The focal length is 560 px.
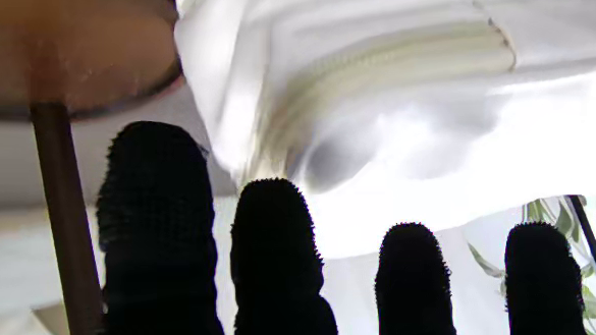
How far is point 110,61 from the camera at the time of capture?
0.826 ft

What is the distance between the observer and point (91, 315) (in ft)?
0.823

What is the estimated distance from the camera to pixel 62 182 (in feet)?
0.876

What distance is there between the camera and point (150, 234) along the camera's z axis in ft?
0.295

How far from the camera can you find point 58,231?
10.31 inches

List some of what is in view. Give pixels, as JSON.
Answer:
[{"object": "bag", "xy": [497, 20]}]

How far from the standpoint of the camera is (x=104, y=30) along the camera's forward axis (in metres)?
0.229

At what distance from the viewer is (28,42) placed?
228 millimetres
